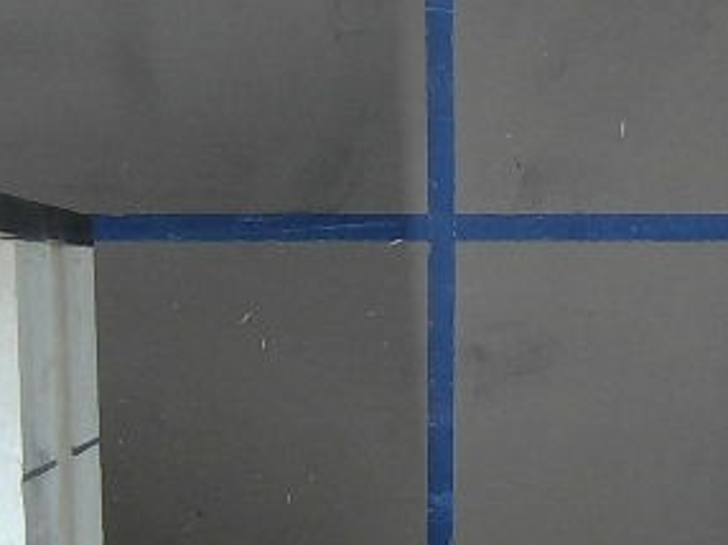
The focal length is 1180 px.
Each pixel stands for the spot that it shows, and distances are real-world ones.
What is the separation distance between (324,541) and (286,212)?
0.411 feet

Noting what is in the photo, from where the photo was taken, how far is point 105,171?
0.441 meters

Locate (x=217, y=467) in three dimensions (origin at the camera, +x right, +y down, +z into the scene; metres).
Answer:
(-0.055, 0.074, 0.449)

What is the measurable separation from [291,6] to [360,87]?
0.037 m

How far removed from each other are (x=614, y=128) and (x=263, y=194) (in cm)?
12.9

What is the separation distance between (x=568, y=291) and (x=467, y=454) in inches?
2.85

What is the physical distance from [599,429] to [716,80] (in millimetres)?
134

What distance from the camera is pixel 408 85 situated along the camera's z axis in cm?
43.0

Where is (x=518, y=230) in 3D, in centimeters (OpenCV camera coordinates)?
(5.6, -1.5, 43.2)

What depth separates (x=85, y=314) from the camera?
330 millimetres

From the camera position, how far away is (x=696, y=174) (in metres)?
0.426

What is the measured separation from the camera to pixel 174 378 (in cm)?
44.7

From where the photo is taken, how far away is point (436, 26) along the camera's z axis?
42.8 cm

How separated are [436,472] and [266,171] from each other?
0.420ft

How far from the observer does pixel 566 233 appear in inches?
16.97

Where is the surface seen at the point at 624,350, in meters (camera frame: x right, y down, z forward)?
(0.097, 0.029, 0.434)

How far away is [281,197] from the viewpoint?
17.23 inches

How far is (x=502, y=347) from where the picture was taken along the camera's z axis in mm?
437
